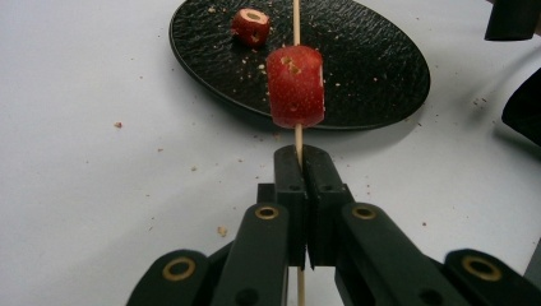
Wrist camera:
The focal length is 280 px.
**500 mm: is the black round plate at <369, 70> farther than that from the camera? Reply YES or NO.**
NO

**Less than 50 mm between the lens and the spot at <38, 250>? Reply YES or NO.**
NO

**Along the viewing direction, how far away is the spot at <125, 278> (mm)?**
118 mm

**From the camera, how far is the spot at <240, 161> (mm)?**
165 mm

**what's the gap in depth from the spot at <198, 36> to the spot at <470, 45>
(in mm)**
107 mm

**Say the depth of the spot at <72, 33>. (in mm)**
217 mm

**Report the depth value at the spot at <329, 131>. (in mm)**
193 mm

